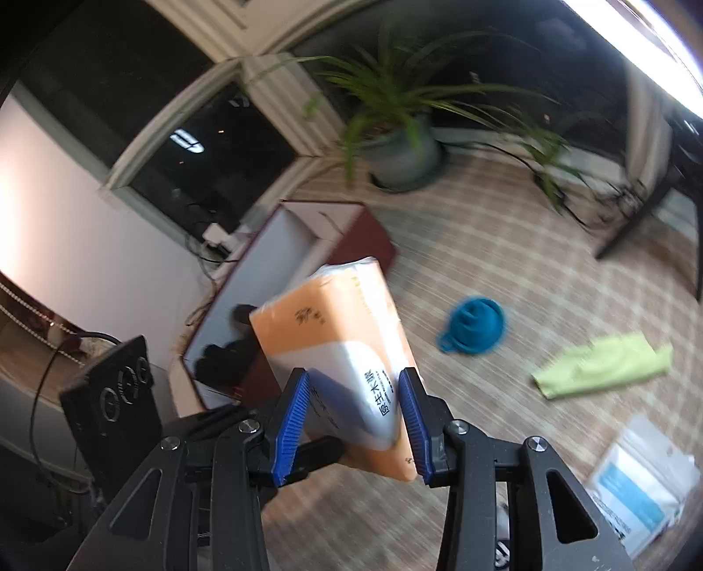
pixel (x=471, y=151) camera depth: 38.0 cm
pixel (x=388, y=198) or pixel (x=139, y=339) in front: Pixel (x=139, y=339)
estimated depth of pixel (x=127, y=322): 46.9 cm
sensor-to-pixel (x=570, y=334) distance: 20.0 cm
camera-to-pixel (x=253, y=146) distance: 57.0 cm
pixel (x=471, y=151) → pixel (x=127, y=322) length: 79.5 cm
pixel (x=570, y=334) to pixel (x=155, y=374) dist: 81.9 cm
